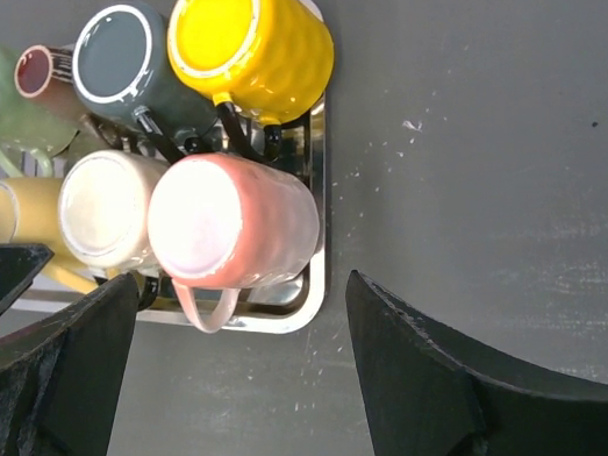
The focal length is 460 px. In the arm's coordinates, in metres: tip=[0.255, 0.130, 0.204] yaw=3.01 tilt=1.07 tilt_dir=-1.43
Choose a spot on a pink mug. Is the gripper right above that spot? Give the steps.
Pink mug: at (230, 223)
Where the gripper would land: (364, 283)
Offset right in the image ≈ -0.053 m
Offset up in the image ≈ 0.033 m
Image right, in the arm's axes = (cos(yaw), sin(yaw)) = (cos(3.01), sin(3.01)) = (-0.991, 0.131)
Image up, in the arm's axes = (-sin(yaw), cos(yaw)) = (-0.131, -0.991)
Move = offset right * image right + offset up * image up = -0.053 * (-0.991, 0.131) + 0.033 * (-0.131, -0.991) = (0.048, -0.040) m
Goal = tip + move = (0.255, 0.130) + (0.048, -0.040) = (0.303, 0.090) m
Length of the move = sqrt(0.048^2 + (-0.040)^2) = 0.062 m
Lined up (within 0.02 m)? 0.062 >= 0.02, so no
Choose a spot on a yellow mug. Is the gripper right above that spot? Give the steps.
Yellow mug: at (248, 37)
Where the gripper would land: (364, 283)
Offset right in the image ≈ -0.041 m
Offset up in the image ≈ 0.142 m
Image right, in the arm's axes = (cos(yaw), sin(yaw)) = (cos(3.01), sin(3.01)) = (-0.991, 0.131)
Image up, in the arm's axes = (-sin(yaw), cos(yaw)) = (-0.131, -0.991)
Move = offset right * image right + offset up * image up = -0.041 * (-0.991, 0.131) + 0.142 * (-0.131, -0.991) = (0.022, -0.146) m
Goal = tip + move = (0.255, 0.130) + (0.022, -0.146) = (0.277, -0.016) m
Length of the move = sqrt(0.022^2 + (-0.146)^2) = 0.148 m
Lined up (within 0.02 m)? 0.148 >= 0.02, so no
